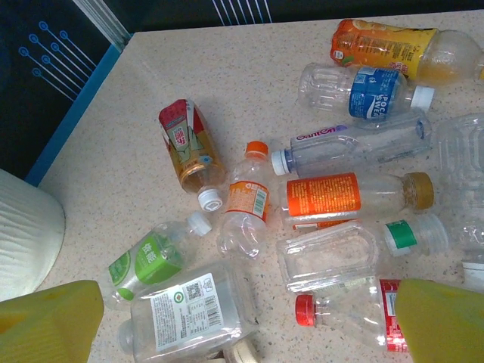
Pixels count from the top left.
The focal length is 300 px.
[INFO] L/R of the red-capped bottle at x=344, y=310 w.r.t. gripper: right
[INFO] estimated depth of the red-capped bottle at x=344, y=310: 304 millimetres
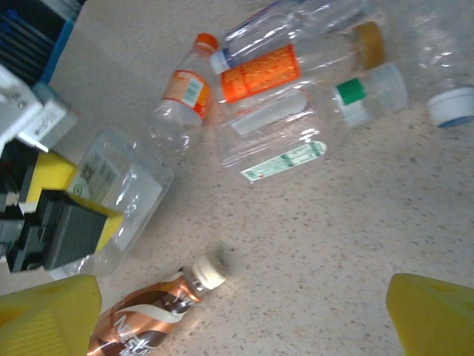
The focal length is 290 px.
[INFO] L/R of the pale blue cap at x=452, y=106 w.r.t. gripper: right
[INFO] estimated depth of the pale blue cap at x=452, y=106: 212 millimetres
